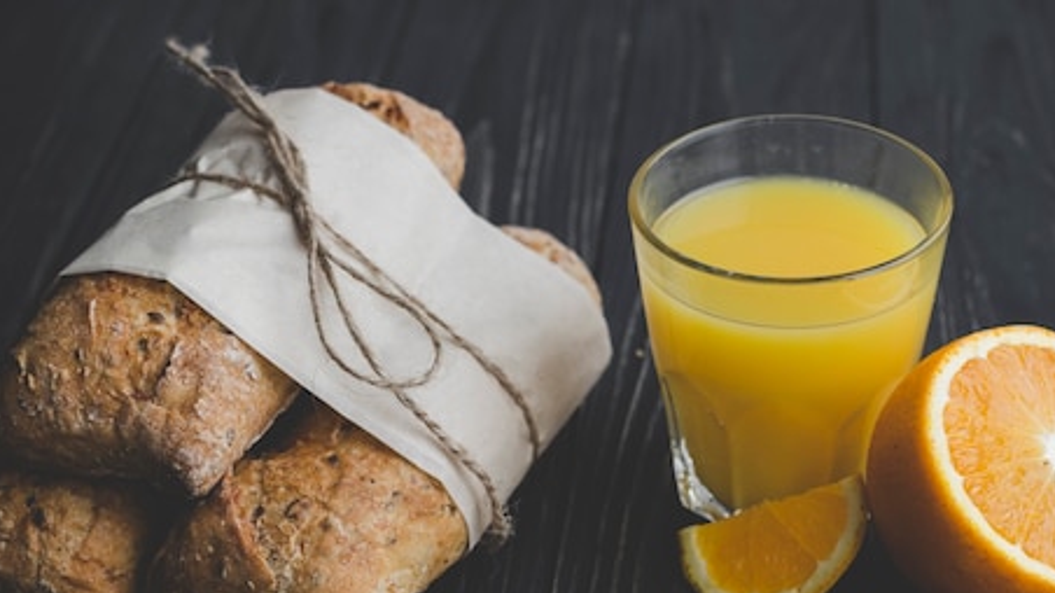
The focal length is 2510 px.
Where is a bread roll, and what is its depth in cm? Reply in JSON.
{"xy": [159, 363], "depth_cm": 64.1}
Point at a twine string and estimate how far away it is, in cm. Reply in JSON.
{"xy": [355, 269], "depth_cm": 67.5}
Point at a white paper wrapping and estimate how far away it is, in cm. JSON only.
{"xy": [411, 253], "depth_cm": 68.9}
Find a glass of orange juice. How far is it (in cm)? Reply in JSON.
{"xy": [783, 297], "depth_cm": 64.1}
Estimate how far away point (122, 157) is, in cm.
86.7
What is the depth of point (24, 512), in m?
0.656
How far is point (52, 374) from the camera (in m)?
0.641
